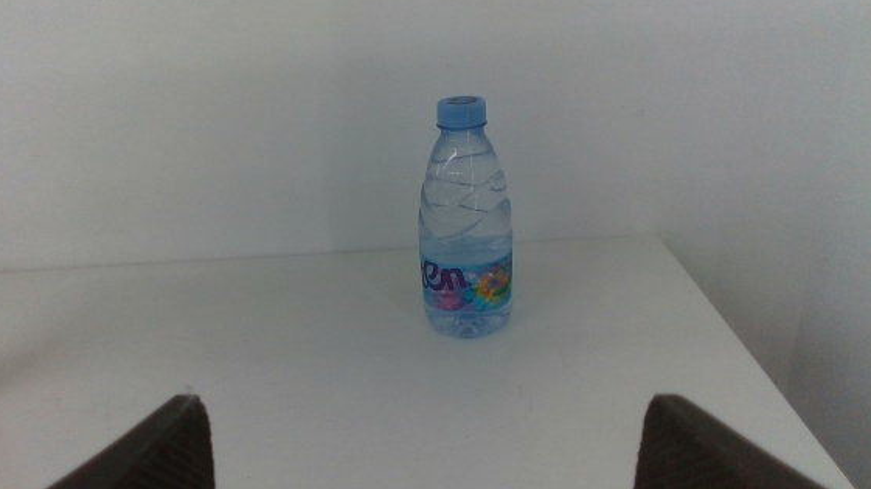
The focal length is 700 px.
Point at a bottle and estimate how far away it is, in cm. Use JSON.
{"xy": [466, 207], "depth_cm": 46.4}
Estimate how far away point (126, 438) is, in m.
0.099
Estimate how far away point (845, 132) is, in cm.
58.6
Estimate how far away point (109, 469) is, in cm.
9.0
